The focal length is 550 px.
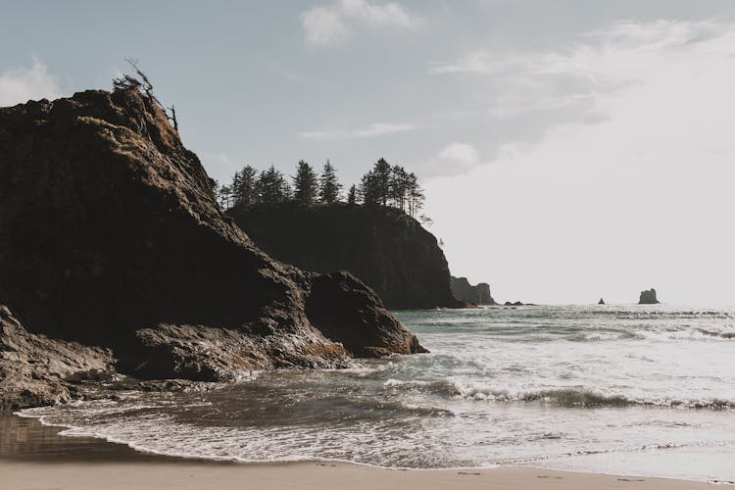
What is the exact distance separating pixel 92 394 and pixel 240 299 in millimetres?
6740

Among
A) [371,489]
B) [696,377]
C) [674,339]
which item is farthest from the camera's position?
[674,339]

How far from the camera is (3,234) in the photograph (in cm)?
1385

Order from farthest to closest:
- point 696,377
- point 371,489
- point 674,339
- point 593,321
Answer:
point 593,321 → point 674,339 → point 696,377 → point 371,489

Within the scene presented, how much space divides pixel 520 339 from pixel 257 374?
60.7ft

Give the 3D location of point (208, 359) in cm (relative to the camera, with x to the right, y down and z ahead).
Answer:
(-412, 295, 1417)

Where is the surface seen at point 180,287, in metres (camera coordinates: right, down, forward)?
(-5.52, 1.26, 16.20)

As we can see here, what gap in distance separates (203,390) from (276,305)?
20.0ft

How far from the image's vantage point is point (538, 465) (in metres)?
6.55

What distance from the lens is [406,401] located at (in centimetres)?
1158

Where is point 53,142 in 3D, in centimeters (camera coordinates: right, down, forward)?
(-897, -293, 1566)

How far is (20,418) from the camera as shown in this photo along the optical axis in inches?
358

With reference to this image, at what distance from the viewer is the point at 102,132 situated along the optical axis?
16.0 metres

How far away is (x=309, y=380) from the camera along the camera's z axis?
14289 mm

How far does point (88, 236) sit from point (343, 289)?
969cm

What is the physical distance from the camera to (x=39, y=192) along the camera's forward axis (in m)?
14.5

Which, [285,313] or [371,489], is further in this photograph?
[285,313]

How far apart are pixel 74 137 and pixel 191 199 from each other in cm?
375

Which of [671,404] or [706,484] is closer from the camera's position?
[706,484]

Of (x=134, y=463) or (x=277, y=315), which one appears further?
(x=277, y=315)

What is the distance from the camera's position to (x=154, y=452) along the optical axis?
7.02 meters

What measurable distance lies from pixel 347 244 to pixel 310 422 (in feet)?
231

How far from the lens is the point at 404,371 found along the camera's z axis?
1647 cm
